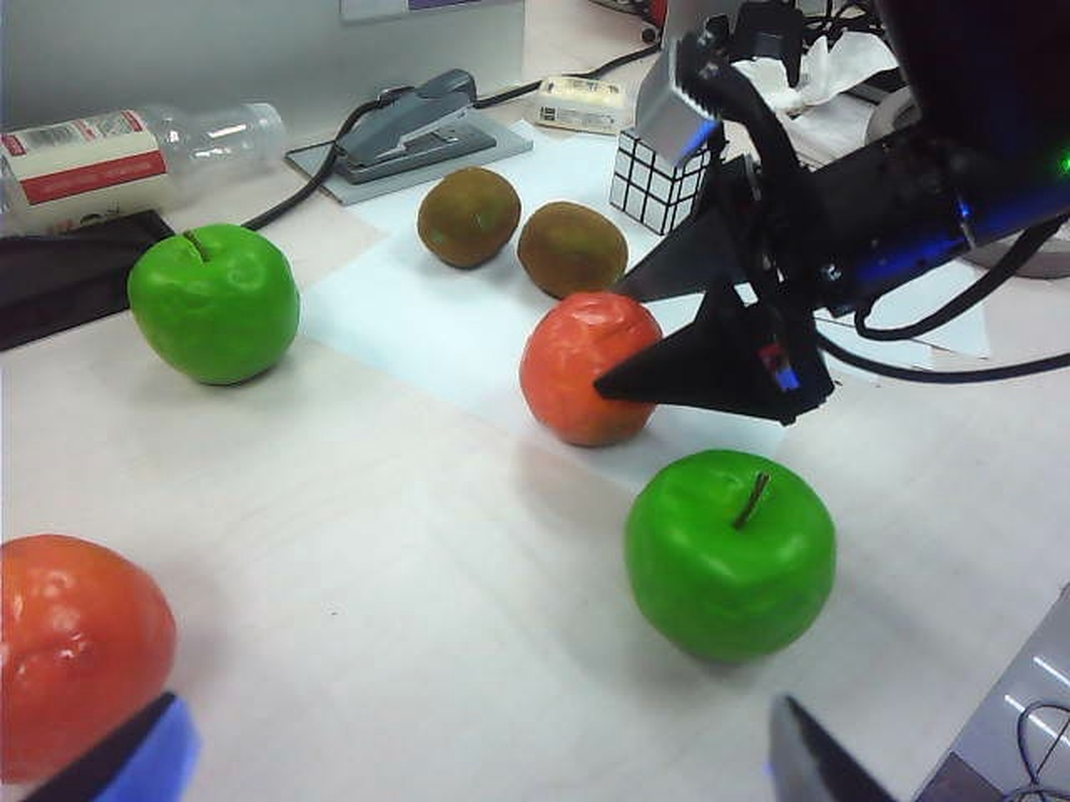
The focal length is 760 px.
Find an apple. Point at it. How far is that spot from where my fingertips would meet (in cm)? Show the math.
Where the fingertips would meet: pixel (475, 707), depth ~ 9.5 cm
Apple: pixel (729, 538), depth ~ 27.8 cm
Ahead = object depth - fingertip depth = 27.8 - 9.5 = 18.3 cm
Right of the fingertips ~ 7.5 cm
Down from the fingertips ~ 1.2 cm
Straight-line distance = sqrt(ahead**2 + right**2 + down**2) = sqrt(18.3**2 + 7.5**2 + 1.2**2) = 19.8 cm
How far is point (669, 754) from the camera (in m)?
0.28
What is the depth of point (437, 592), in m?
0.33
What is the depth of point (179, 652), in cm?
29.9
